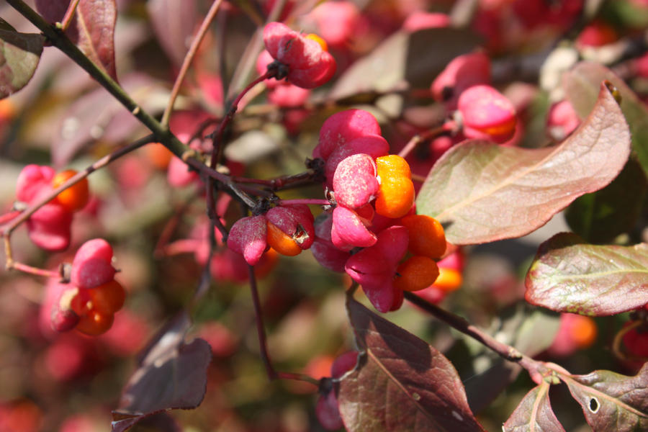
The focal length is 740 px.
Give me the longest visible dimension of the blurred pink berry at (298,56). (in inches)
0.5 inches

Width across the cluster of pink berries at (87,291), please. (in inches)
0.5 inches

Let's figure out how wide the pink seed capsule at (487,114) is. (in inches)
0.4 inches

